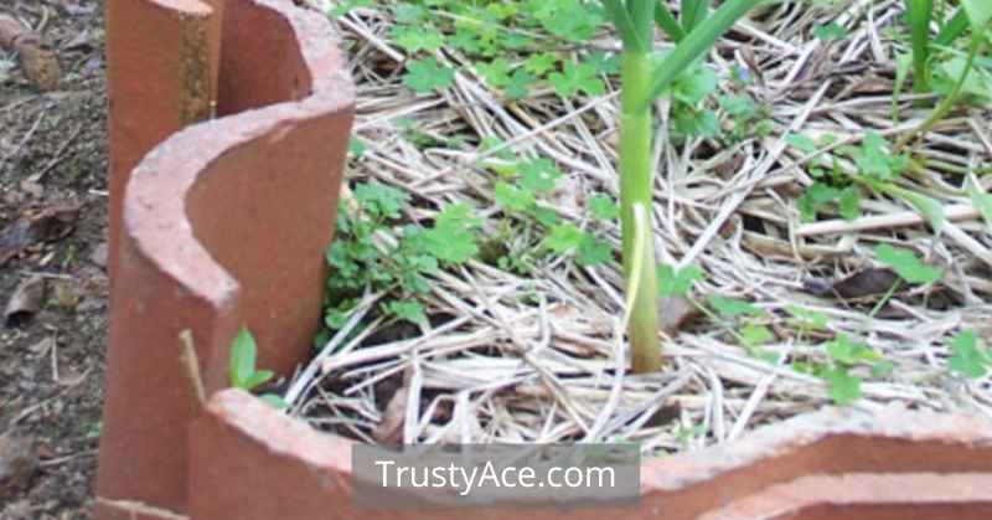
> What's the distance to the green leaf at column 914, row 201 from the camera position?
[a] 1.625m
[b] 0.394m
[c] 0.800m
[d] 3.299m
[a]
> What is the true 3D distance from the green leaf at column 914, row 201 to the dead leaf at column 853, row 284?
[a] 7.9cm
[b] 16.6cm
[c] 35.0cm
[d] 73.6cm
[a]
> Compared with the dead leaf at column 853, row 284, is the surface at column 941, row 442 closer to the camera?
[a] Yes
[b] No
[a]
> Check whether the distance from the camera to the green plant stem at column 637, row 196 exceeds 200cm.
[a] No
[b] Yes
[a]
